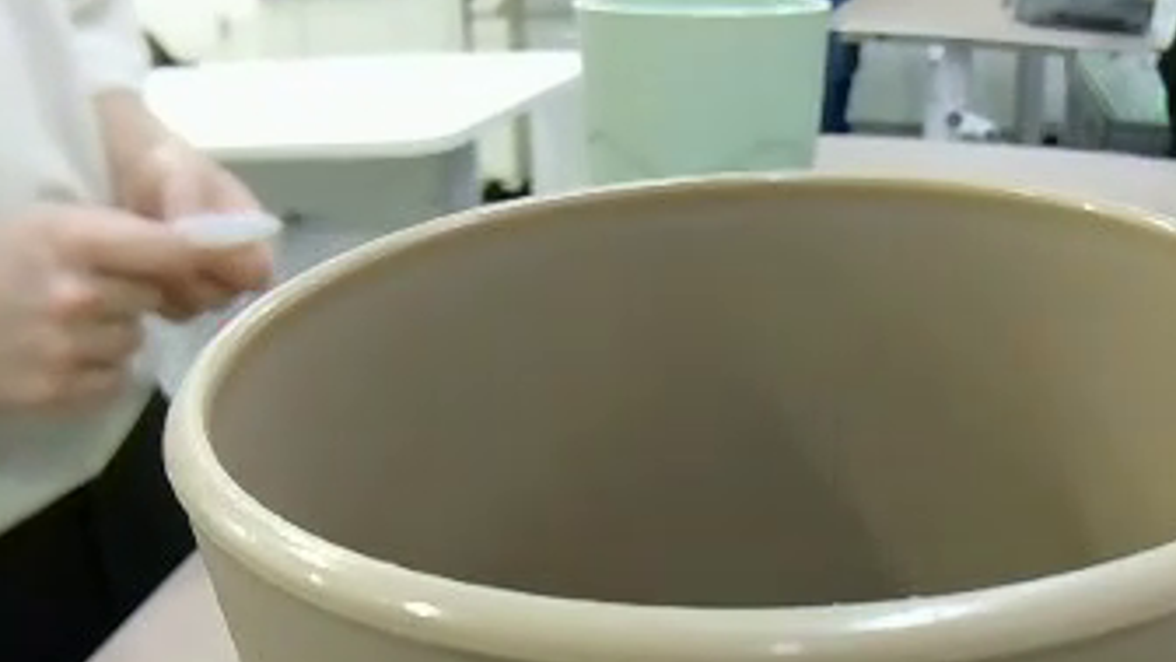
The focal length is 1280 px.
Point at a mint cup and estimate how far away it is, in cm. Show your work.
Pixel: (701, 75)
Edges: (585, 88), (822, 71)
Apparent span = √((822 - 585)² + (88 - 71)²) = 238 px
Physical span ≈ 7.8 cm
Distance = focal length × physical span / apparent span = 1280 × 7.8 / 238 = 41.9 cm
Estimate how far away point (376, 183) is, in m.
1.187
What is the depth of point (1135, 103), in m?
2.279
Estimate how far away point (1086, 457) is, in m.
0.112
